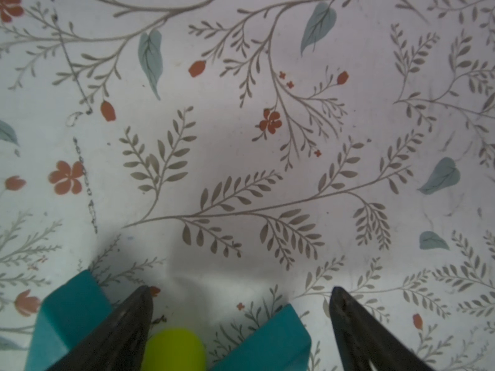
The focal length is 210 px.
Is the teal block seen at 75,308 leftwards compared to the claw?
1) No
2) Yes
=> 2)
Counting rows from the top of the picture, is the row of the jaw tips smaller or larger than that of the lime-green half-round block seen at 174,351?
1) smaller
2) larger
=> 1)
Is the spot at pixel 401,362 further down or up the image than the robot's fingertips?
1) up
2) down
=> 2)
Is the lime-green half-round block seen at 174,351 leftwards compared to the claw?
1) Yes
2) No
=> 1)
